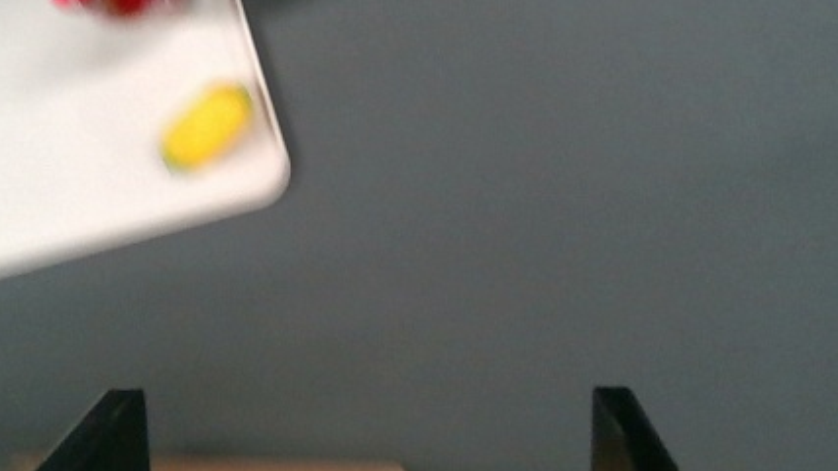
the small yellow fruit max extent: 83 mm
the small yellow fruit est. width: 43 mm
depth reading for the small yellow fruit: 574 mm
